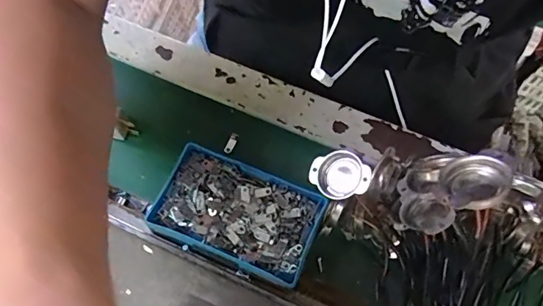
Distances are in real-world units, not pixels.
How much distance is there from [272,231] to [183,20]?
0.812 m

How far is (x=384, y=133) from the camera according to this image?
37.5cm

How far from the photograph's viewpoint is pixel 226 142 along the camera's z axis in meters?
0.371

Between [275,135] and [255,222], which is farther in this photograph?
[275,135]

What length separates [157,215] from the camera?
329 mm

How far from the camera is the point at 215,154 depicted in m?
0.345

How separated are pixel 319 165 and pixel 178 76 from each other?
17.7cm

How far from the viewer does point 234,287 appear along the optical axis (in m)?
0.307

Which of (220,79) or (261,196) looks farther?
(220,79)

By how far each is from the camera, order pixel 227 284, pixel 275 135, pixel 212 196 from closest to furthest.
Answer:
pixel 227 284 < pixel 212 196 < pixel 275 135

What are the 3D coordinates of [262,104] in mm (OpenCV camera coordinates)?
(-7, -41, 383)

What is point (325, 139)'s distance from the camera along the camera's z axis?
1.217ft

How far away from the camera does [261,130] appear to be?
0.375 m

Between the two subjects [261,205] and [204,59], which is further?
[204,59]

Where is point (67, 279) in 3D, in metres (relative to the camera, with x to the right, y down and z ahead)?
(-0.062, 0.038, 0.138)

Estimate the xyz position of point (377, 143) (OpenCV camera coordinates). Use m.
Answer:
(0.087, -0.008, 0.373)

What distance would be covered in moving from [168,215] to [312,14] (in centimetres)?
18.4

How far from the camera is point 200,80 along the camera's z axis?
0.389 meters

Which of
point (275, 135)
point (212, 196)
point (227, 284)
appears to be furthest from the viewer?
point (275, 135)

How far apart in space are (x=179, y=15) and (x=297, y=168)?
75.0 cm

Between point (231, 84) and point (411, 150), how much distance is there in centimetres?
15.9

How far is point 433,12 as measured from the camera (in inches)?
11.08

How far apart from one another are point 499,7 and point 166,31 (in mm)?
808
